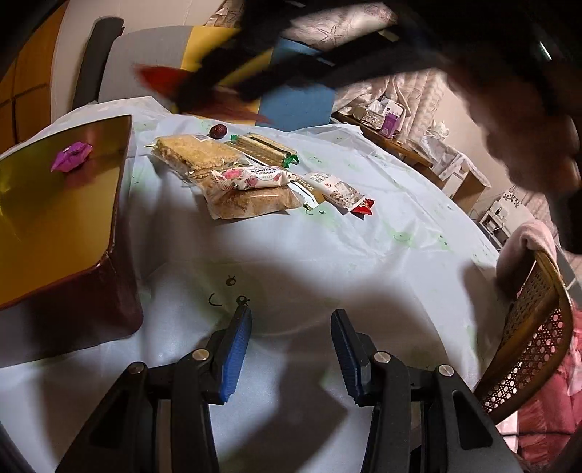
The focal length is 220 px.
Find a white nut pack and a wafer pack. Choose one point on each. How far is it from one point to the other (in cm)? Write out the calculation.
White nut pack: pixel (338, 189), depth ≈ 27.7 cm
Wafer pack: pixel (262, 147), depth ≈ 30.3 cm
Gap across the image ≈ 12.7 cm
Depth gap = 30.3 − 27.7 = 2.6 cm
Distance = √(gap across the image² + depth gap²) = √(12.7² + 2.6²) = 13.0 cm
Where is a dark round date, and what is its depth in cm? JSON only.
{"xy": [218, 131], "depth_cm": 30.7}
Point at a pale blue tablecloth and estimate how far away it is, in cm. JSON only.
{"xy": [327, 262], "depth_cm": 18.4}
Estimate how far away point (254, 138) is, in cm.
31.7
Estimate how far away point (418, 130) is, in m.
1.290
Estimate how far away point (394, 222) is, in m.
0.295
